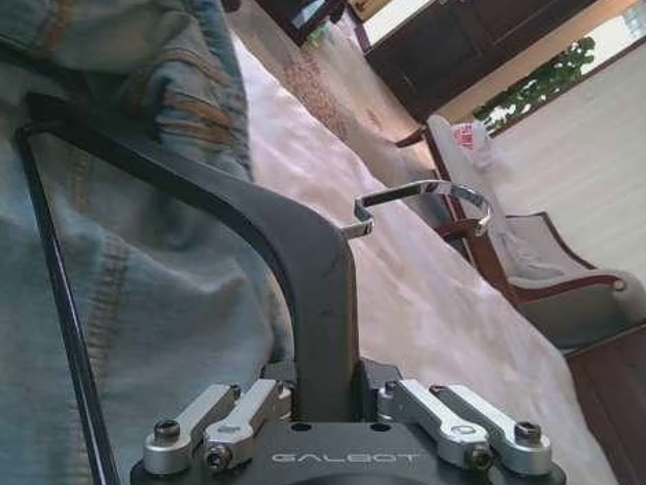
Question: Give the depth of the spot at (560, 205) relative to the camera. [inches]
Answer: 149.2 inches

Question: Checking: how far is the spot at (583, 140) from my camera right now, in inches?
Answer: 153.9 inches

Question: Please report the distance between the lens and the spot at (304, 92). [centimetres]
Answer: 296.3 centimetres

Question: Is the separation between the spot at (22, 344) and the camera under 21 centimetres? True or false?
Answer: false

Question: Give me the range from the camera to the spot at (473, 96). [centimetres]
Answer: 516.1 centimetres

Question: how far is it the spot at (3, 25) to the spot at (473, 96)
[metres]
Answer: 5.246 metres

